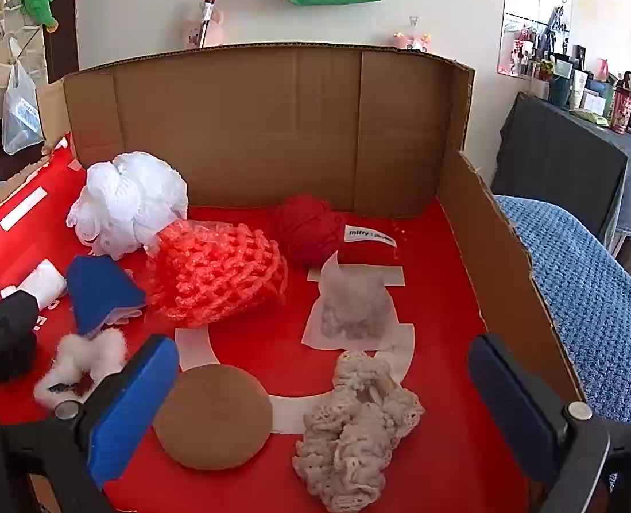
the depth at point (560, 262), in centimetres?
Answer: 24.9
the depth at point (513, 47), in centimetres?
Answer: 95.8
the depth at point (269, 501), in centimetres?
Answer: 11.5
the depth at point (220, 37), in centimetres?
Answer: 102.6
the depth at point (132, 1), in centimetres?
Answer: 97.4
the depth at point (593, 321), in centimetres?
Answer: 19.2
